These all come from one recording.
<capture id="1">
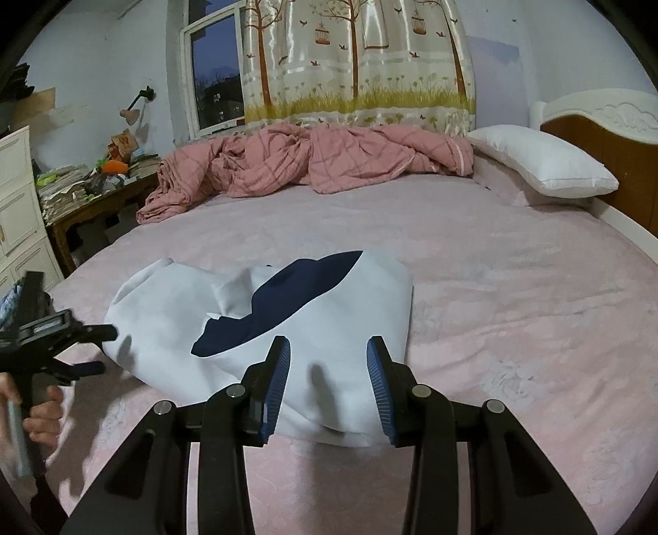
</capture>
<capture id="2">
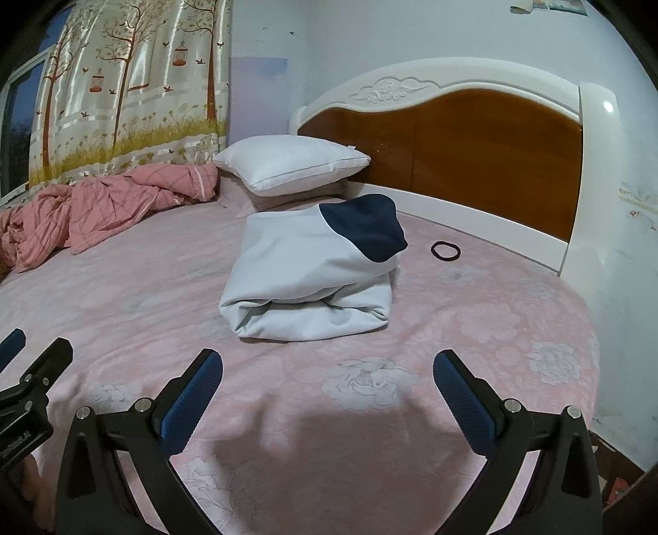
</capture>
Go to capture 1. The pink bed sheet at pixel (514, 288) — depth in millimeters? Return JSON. {"result_mm": 295}
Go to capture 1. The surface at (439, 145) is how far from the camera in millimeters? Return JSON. {"result_mm": 904}
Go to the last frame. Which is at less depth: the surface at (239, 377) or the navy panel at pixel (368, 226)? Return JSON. {"result": "surface at (239, 377)"}
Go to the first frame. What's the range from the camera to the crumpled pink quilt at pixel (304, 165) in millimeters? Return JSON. {"result_mm": 975}
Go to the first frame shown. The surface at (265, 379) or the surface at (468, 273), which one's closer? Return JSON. {"result": "surface at (265, 379)"}
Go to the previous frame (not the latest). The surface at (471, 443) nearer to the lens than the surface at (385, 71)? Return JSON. {"result": true}
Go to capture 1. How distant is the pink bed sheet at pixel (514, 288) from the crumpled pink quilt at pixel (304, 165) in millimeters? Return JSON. {"result_mm": 911}
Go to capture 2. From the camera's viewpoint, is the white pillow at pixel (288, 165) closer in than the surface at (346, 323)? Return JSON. {"result": false}
